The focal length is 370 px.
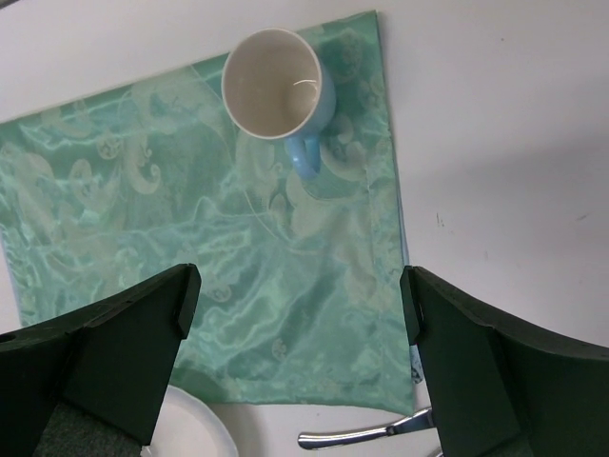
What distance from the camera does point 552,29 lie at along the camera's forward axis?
0.315 metres

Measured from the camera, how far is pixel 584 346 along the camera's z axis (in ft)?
0.239

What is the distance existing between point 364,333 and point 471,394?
0.315m

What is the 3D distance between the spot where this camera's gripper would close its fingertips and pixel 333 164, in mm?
241

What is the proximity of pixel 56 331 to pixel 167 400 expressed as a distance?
42.2 cm

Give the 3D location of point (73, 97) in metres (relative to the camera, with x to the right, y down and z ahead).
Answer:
(-0.292, -0.156, 0.451)

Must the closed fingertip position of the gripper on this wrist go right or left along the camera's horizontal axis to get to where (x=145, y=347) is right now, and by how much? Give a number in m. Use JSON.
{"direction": "left", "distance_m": 0.044}

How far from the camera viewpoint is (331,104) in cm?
33.0

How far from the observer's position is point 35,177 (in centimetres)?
47.9

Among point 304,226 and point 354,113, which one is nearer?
point 354,113

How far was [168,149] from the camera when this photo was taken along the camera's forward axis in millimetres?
421

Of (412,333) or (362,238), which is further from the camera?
(362,238)

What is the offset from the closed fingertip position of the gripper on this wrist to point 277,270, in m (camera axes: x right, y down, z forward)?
(-0.033, 0.030, 0.258)

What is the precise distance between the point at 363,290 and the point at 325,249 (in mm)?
57

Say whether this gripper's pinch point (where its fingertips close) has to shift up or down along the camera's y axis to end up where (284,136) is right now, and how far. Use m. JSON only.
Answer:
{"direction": "up", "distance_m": 0.087}

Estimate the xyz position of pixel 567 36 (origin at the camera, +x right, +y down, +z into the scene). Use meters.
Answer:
(0.216, -0.160, 0.313)

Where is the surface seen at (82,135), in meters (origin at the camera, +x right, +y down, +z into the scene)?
(-0.280, -0.109, 0.449)

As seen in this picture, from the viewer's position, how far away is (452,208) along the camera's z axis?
35.7cm

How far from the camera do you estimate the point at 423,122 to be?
13.87 inches

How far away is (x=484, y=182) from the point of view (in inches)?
13.61

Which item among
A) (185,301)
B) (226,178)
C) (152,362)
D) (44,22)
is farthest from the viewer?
(44,22)

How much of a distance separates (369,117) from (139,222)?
0.957ft

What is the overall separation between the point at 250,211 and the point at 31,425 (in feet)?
1.120

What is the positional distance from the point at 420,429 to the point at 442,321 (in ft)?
1.147

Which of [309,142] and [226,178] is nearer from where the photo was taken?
[309,142]

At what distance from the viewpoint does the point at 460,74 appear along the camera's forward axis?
338 millimetres

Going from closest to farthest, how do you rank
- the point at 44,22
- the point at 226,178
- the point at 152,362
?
the point at 152,362 < the point at 226,178 < the point at 44,22
